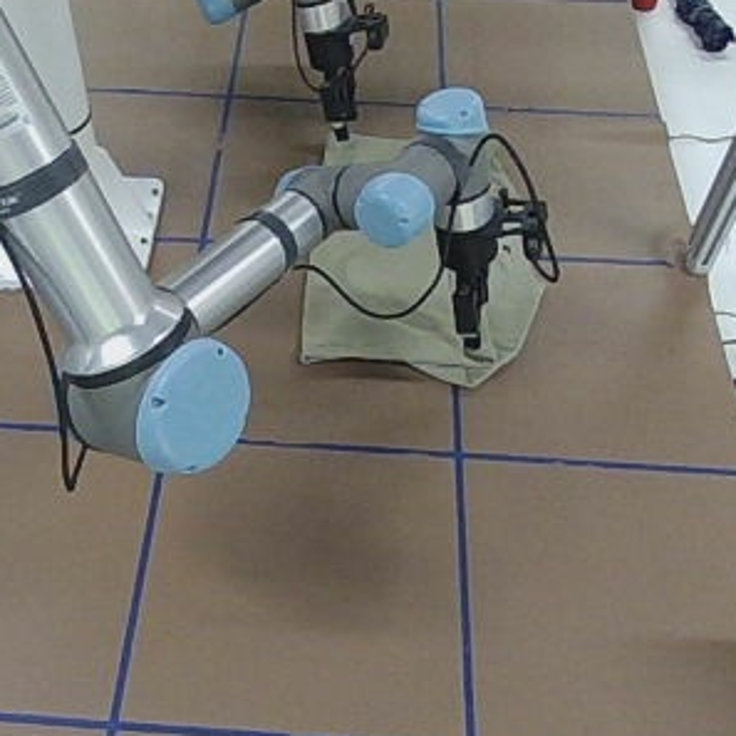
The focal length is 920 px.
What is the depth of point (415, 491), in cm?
120.7
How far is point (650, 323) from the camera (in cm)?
139.1
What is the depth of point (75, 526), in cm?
117.2
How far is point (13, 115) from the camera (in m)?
0.636
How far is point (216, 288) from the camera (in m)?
0.960
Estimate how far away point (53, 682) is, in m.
1.054
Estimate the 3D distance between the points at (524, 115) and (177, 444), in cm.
125.7
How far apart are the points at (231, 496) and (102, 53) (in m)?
1.075
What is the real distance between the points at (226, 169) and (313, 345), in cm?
45.1
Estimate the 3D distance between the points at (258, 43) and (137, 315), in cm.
131.3
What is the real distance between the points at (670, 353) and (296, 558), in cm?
65.5
